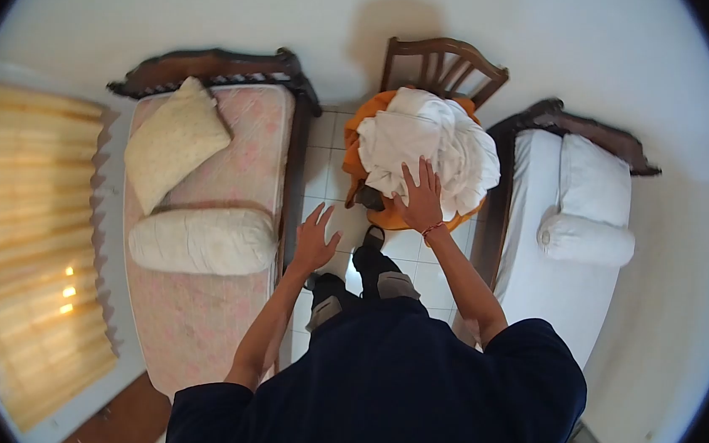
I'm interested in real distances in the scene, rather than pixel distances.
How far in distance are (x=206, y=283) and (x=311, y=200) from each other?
784mm

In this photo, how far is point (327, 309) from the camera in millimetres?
748

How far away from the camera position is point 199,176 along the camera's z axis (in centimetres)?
101.8

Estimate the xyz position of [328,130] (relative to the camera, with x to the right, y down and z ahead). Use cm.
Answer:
(-15.1, -53.5, 146.2)

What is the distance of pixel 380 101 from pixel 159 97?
3.811 ft

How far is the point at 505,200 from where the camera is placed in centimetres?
106.8

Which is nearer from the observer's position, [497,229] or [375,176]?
[375,176]

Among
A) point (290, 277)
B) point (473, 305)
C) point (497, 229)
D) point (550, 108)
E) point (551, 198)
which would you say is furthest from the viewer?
point (497, 229)

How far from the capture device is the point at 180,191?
103.0 centimetres

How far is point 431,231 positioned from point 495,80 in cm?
56.3

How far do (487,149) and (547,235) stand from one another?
0.440 metres

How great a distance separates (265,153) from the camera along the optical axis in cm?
97.9

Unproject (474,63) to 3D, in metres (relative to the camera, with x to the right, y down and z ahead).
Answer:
(0.349, -0.452, 0.584)

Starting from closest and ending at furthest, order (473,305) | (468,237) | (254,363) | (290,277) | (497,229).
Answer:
(254,363)
(473,305)
(290,277)
(497,229)
(468,237)

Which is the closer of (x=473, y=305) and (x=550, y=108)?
(x=473, y=305)

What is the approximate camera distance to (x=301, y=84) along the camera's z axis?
954 millimetres

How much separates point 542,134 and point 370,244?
45.43 inches

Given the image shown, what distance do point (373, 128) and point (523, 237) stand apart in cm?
77.9

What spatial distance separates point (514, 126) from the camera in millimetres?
1001

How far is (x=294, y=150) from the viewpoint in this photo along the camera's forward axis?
108.8 centimetres

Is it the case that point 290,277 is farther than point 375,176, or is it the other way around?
point 375,176

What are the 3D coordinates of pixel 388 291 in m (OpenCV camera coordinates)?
(0.091, 0.188, 0.679)

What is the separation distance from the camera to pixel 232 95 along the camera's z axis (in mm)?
944
